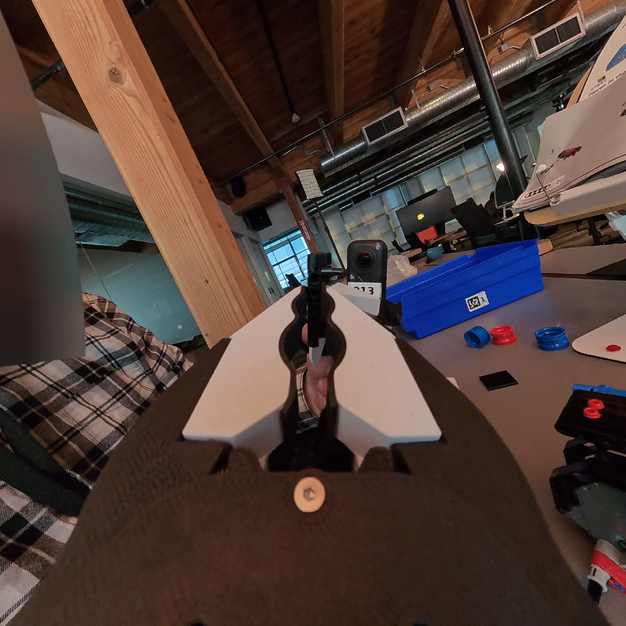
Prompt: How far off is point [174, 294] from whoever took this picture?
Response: roughly 2.98 m

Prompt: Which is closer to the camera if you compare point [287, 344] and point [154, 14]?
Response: point [287, 344]

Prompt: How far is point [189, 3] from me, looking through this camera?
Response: roughly 2.21 m

